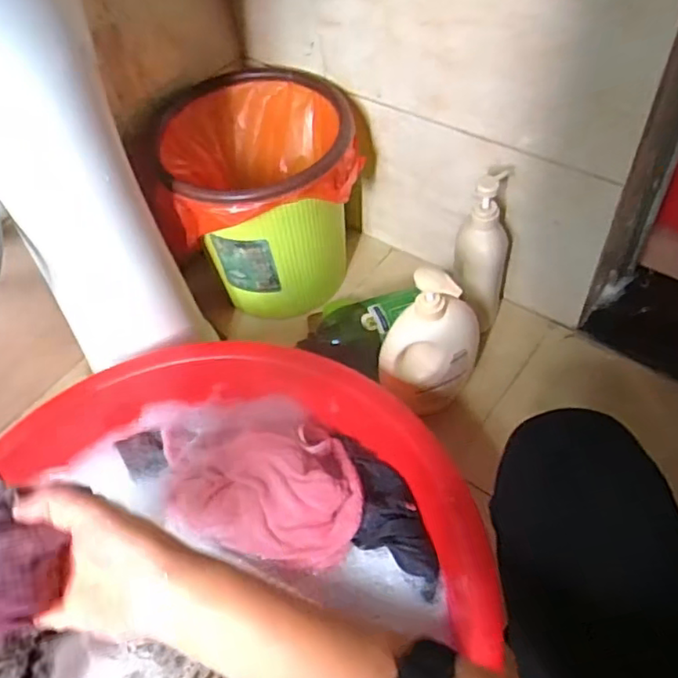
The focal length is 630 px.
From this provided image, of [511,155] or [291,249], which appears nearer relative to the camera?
[511,155]

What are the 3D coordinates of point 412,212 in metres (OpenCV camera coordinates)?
(0.116, -0.199, 0.996)

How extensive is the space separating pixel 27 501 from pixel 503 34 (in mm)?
655

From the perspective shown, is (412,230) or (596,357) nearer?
(596,357)

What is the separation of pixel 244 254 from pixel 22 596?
58.6 cm

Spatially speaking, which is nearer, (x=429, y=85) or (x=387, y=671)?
(x=387, y=671)

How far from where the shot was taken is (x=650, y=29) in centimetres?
59.0

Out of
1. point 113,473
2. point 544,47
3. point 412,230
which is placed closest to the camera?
point 544,47

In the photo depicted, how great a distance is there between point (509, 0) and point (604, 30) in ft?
0.338

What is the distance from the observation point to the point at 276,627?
1.105 ft

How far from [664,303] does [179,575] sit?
0.876 metres

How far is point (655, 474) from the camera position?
18.28 inches

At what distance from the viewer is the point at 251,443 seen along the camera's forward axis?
2.403 feet

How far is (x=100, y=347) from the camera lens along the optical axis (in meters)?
0.896

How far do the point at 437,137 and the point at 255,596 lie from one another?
689 mm

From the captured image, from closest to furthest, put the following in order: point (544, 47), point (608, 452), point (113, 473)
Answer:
1. point (608, 452)
2. point (544, 47)
3. point (113, 473)

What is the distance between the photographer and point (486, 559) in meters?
0.593

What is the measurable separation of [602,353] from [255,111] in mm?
622

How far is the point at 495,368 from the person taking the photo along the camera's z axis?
0.971 meters

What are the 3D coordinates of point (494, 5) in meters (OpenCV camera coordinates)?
(0.163, -0.349, 0.663)

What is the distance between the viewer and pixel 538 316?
0.955m

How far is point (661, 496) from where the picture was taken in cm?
46.3

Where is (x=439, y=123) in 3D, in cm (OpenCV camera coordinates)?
(13.4, -28.7, 84.0)
